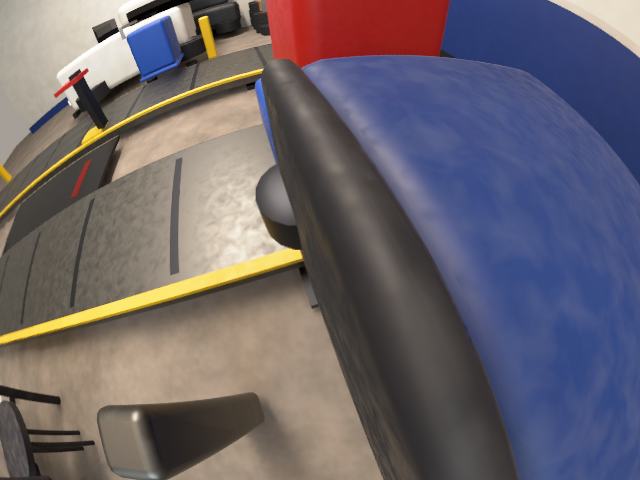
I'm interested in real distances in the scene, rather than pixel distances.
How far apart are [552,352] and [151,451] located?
48.4 cm

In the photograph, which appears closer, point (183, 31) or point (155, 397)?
point (155, 397)

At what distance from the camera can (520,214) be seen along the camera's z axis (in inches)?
6.05

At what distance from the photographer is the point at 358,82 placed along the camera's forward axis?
0.834ft

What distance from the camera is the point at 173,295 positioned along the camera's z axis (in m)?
0.923

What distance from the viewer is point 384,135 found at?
0.204 metres

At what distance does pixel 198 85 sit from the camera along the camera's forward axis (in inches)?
80.06

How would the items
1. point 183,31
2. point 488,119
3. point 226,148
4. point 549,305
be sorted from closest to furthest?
1. point 549,305
2. point 488,119
3. point 226,148
4. point 183,31

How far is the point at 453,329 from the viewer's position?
0.073 metres

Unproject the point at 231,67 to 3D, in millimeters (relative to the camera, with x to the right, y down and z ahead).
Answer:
(-980, -1910, 2211)

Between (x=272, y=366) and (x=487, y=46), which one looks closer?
(x=272, y=366)

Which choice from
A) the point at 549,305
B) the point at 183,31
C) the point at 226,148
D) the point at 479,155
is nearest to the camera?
the point at 549,305

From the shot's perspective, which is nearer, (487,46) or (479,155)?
(479,155)

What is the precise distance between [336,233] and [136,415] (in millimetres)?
418

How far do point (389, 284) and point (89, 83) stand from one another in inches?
194.81

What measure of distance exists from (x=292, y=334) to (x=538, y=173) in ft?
3.345

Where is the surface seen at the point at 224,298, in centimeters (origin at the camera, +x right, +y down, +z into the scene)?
(-45.0, 27.6, 110.6)

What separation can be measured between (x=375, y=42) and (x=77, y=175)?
266.6 centimetres

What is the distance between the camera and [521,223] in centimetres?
14.9

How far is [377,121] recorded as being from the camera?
0.214m

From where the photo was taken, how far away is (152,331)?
101.5 centimetres

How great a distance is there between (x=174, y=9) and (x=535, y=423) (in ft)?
14.623

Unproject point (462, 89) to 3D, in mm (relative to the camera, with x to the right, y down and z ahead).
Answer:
(192, -202, 258)
